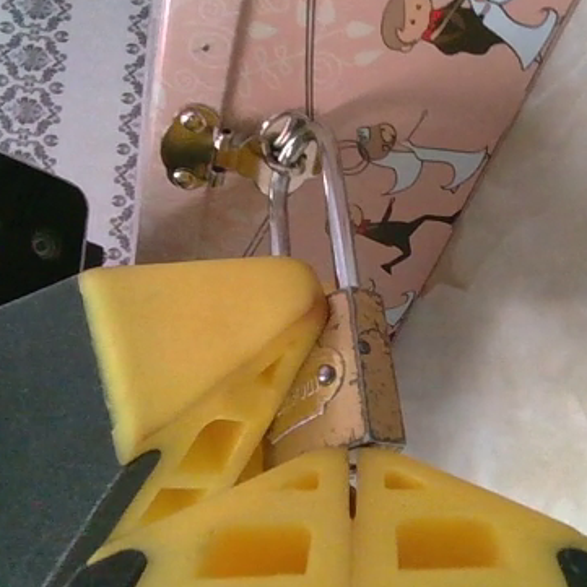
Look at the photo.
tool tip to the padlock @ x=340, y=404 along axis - 1.0 cm.
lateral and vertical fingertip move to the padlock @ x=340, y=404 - 0.1 cm to the left and 0.6 cm up.
